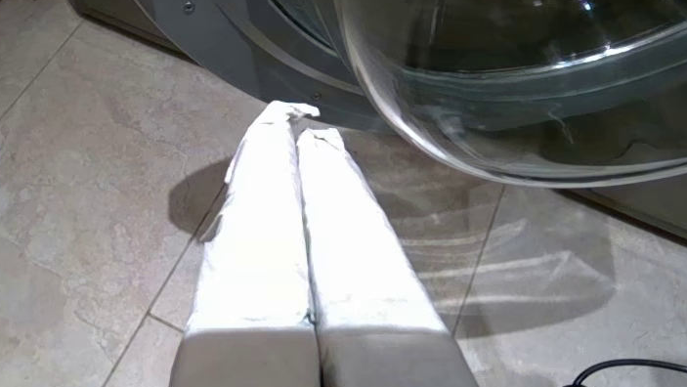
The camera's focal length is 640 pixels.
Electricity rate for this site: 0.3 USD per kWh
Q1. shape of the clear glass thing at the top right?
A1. round, bowl-like

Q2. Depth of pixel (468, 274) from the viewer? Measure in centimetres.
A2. 86.1cm

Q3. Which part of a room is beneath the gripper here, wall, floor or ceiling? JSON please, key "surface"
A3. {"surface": "floor"}

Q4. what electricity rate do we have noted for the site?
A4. 0.3 USD per kWh

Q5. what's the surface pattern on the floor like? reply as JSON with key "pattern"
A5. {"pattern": "mottled, stone-like"}

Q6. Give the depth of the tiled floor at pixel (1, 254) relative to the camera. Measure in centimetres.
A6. 78.4cm

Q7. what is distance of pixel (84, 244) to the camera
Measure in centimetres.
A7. 80.7cm

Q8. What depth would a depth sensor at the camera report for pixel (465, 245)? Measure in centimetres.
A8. 88.1cm

